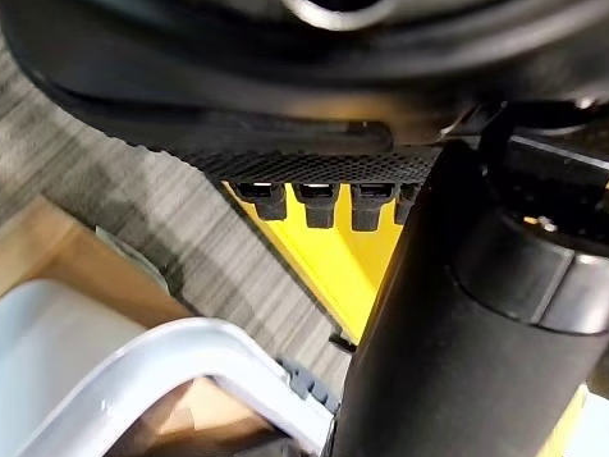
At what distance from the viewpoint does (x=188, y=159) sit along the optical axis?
0.096 metres

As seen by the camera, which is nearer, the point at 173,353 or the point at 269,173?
the point at 269,173

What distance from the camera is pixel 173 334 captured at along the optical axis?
0.233 metres

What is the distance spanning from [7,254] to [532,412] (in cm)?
59.3

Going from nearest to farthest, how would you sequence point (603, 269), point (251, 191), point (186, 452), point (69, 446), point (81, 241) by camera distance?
1. point (603, 269)
2. point (251, 191)
3. point (69, 446)
4. point (186, 452)
5. point (81, 241)

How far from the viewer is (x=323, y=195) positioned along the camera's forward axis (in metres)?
0.151

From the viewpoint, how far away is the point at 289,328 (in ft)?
3.160

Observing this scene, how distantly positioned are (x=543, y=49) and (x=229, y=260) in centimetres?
78.2

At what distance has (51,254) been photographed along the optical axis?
1.518ft

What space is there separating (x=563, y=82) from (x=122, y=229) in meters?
0.692

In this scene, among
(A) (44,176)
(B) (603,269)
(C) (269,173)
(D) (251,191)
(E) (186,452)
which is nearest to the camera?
(B) (603,269)

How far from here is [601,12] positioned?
1.58 inches

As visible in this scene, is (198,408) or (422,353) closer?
(422,353)

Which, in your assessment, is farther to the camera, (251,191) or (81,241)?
(81,241)

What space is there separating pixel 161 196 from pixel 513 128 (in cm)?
68.8

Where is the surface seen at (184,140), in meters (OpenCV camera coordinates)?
(-0.019, -0.014, 0.068)

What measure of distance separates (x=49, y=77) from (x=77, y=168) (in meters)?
0.623

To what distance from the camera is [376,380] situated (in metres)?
0.074

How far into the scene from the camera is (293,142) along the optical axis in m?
0.066

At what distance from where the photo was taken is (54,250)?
0.464m

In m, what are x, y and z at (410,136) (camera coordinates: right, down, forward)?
(0.017, -0.014, 0.061)

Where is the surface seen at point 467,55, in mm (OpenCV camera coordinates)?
(20, -21, 46)
